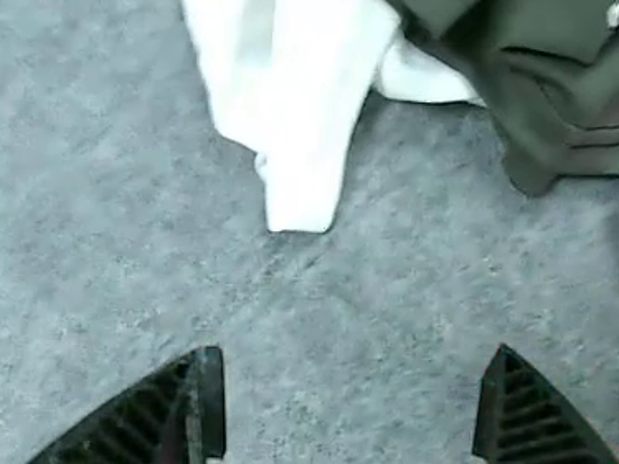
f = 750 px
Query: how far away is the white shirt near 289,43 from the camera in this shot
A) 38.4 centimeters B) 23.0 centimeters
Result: B
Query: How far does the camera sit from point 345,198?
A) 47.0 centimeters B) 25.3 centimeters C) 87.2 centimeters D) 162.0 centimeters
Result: B
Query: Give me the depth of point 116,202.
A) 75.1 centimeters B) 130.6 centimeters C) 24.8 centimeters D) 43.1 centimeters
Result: C
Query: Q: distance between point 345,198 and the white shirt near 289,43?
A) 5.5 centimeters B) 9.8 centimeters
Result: A
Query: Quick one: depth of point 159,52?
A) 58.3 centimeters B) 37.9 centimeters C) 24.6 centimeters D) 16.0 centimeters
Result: C
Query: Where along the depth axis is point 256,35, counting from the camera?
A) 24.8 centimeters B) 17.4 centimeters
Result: A
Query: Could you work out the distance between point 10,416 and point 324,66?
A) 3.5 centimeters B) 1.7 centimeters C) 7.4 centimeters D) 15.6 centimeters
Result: D
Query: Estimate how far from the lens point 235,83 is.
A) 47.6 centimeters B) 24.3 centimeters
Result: B
